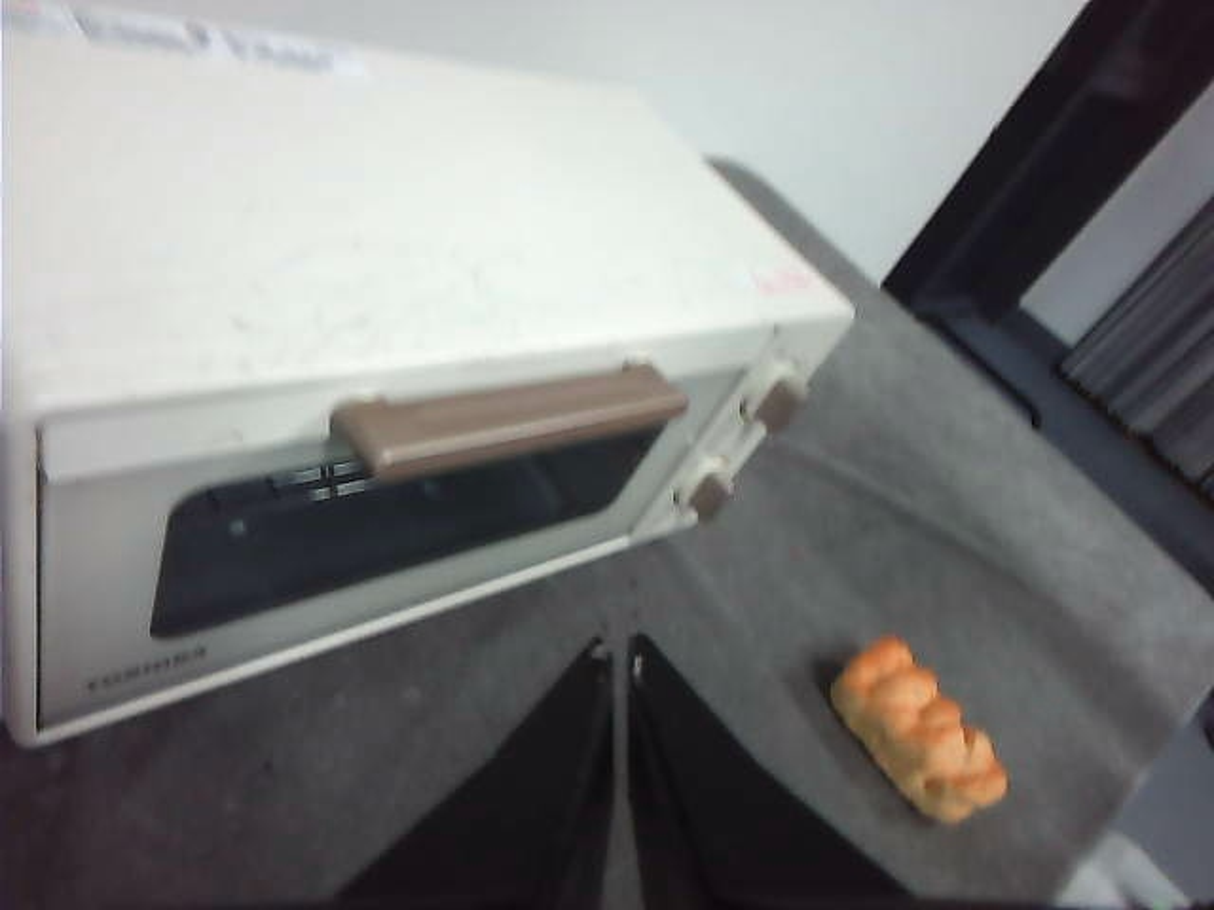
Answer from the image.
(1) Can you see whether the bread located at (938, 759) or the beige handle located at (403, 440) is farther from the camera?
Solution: the bread
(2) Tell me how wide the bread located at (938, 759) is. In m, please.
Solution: 0.056 m
